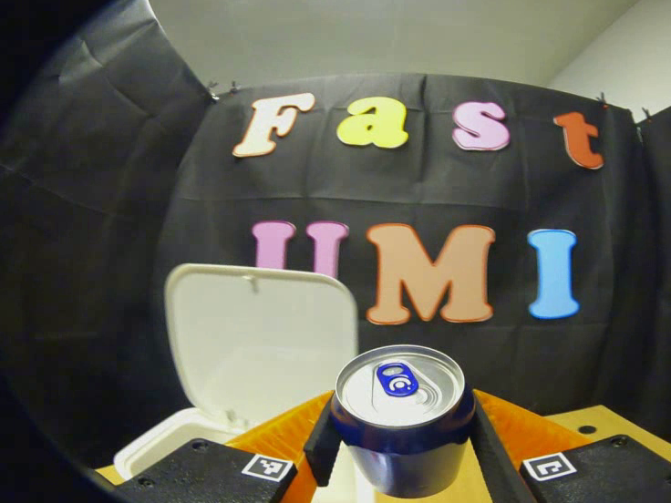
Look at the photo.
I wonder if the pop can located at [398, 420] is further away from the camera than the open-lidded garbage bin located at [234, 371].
No.
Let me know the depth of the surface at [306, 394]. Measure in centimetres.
24.3 centimetres.
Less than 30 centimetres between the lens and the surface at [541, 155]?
No.
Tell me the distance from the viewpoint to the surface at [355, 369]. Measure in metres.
0.121 metres.
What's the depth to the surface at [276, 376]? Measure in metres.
0.248 metres.
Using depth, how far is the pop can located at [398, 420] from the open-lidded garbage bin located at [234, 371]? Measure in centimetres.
21.6 centimetres.
